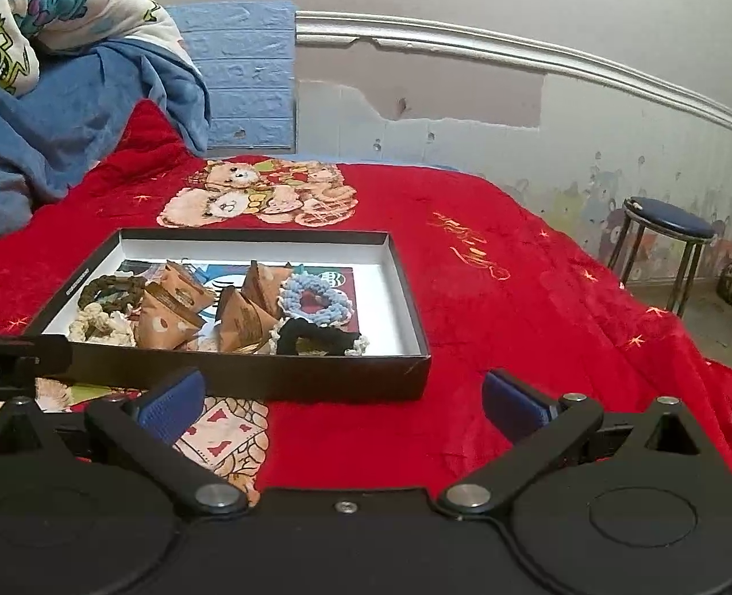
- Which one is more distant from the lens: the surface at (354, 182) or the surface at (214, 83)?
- The surface at (214, 83).
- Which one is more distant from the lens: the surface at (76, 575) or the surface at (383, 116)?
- The surface at (383, 116).
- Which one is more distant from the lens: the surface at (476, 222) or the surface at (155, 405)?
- The surface at (476, 222).
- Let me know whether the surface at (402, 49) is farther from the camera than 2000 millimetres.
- Nope.
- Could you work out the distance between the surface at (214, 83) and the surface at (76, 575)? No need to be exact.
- Roughly 1161 millimetres.
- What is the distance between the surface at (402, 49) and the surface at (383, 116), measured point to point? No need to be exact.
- Roughly 197 millimetres.
